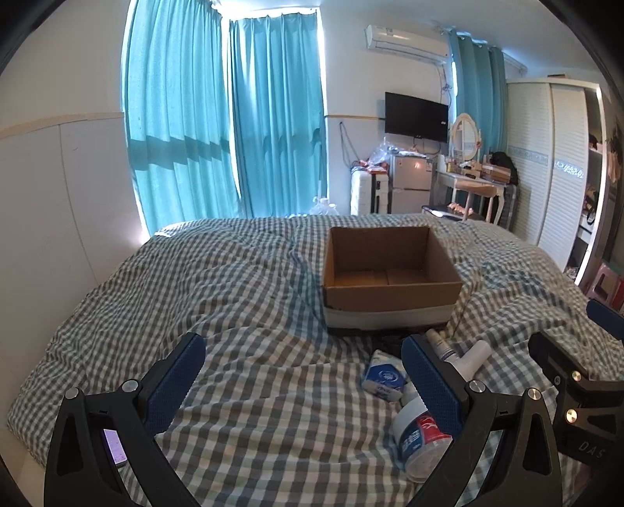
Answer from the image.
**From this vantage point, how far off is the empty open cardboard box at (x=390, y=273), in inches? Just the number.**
20.0

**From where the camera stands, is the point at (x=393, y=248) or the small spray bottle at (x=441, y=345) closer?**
small spray bottle at (x=441, y=345)

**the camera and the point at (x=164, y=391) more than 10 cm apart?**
no

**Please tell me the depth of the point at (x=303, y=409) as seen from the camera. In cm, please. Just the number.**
21.0

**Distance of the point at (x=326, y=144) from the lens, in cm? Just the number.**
214.4

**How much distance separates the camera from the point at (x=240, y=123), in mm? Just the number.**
2035

